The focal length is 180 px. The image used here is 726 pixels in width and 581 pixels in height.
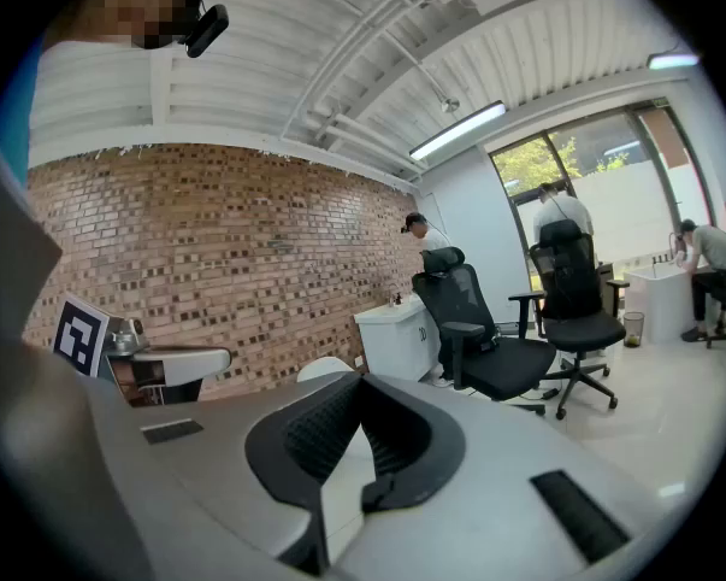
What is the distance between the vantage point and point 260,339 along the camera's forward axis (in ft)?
3.875

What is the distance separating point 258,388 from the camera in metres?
1.108

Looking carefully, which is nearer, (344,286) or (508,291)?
(344,286)

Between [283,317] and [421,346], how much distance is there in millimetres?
1231

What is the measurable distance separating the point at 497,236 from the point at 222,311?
3266 mm

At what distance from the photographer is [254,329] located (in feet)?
3.811

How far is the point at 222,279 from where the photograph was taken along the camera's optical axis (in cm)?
105.1

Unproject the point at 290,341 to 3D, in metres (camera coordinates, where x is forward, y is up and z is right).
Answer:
(1.327, -0.402, -0.557)

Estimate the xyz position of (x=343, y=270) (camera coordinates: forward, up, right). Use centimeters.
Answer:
(177.1, 19.6, -19.1)

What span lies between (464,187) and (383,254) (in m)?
1.784

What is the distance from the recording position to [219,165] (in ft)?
3.419

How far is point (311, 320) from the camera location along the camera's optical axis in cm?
147.3

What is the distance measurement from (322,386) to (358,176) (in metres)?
2.571

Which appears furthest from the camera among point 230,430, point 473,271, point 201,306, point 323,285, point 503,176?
point 503,176

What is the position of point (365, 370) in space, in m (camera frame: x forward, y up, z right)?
(1.764, -0.813, 0.027)

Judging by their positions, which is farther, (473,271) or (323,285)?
(323,285)

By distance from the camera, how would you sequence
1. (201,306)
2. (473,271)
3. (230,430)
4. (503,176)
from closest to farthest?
(230,430), (201,306), (473,271), (503,176)

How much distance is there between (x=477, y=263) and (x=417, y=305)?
5.339 ft

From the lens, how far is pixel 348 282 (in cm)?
178.9

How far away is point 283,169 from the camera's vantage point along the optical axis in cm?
144.0

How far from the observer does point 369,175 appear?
221.8 cm

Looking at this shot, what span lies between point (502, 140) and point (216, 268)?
3.829m

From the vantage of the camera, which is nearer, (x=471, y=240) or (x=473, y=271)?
(x=473, y=271)
